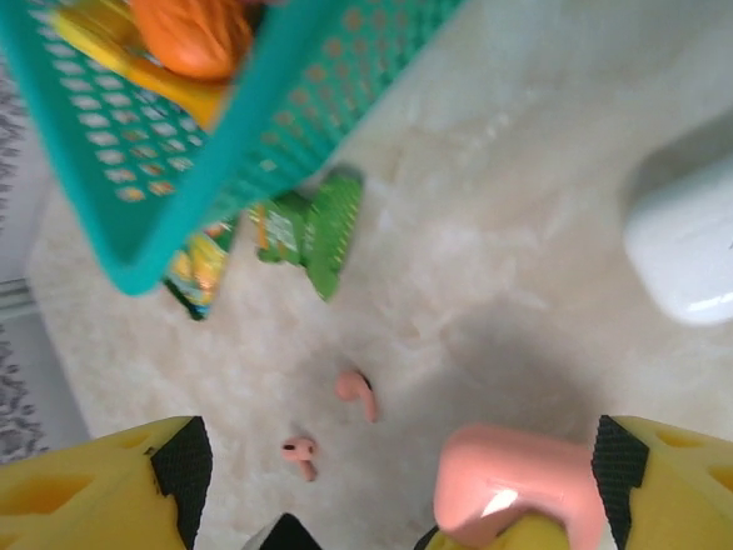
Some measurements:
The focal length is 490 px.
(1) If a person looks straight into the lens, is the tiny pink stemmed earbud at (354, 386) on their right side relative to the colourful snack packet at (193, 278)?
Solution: no
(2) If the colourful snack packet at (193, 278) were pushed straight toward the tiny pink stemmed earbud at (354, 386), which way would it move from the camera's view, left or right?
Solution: right
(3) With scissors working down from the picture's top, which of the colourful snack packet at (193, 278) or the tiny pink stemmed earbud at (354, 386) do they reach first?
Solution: the colourful snack packet
